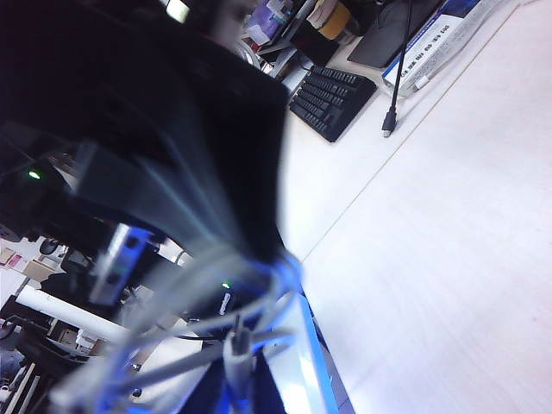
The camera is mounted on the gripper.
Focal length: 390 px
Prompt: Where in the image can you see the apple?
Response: There isn't an apple in this view.

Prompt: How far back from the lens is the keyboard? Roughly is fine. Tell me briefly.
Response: That's 82 cm.

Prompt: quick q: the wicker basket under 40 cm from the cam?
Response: I don't see the wicker basket anywhere in the frame.

